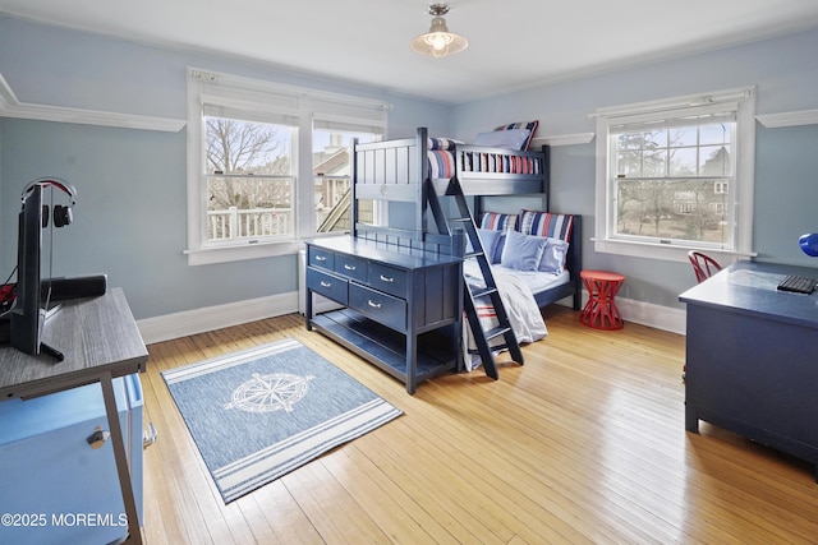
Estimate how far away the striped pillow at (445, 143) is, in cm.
341.6
